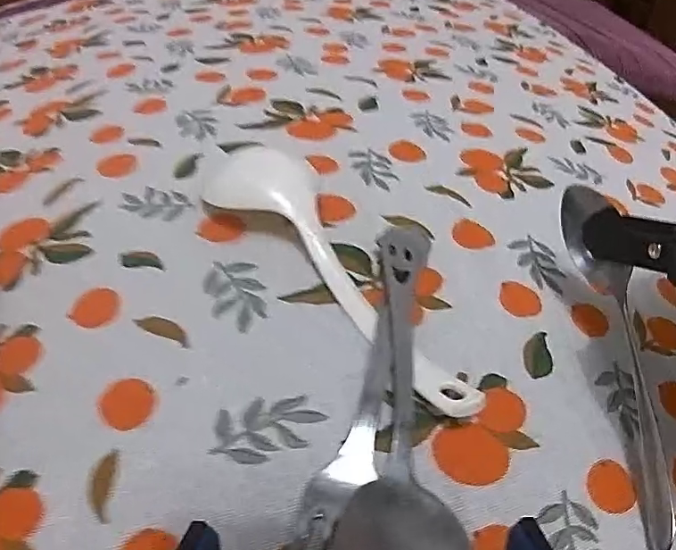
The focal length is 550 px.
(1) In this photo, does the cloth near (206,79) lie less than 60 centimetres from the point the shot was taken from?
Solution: yes
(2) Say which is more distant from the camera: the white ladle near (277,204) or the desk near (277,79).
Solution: Looks like the desk.
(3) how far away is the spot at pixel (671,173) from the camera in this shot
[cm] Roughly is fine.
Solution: I'd estimate 35 centimetres.
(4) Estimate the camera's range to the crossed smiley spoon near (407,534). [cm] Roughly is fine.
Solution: Maybe 13 centimetres.
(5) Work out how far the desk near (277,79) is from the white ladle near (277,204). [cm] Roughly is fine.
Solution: I get 17 centimetres.
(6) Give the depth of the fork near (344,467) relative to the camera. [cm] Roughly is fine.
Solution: It's roughly 17 centimetres from the lens.
